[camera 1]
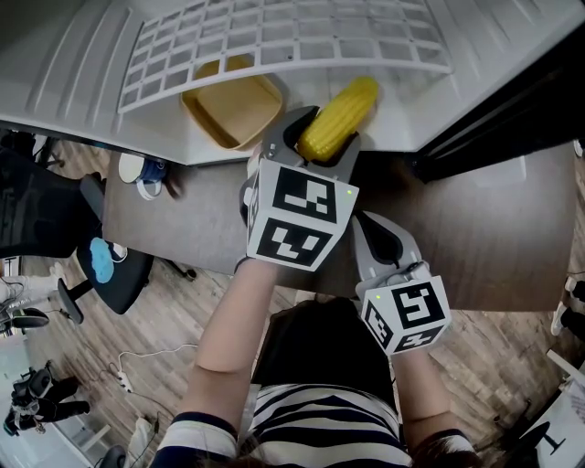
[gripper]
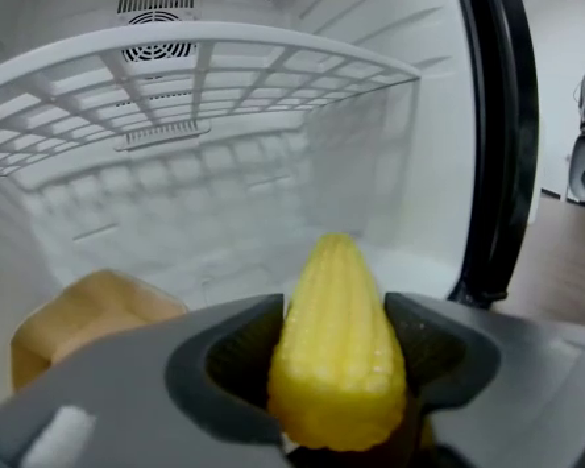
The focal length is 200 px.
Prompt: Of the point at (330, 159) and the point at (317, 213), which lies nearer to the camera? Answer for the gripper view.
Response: the point at (330, 159)

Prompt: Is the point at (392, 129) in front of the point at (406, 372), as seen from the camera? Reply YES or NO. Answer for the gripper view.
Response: NO

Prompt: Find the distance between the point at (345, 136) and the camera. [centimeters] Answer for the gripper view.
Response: 19.2 cm

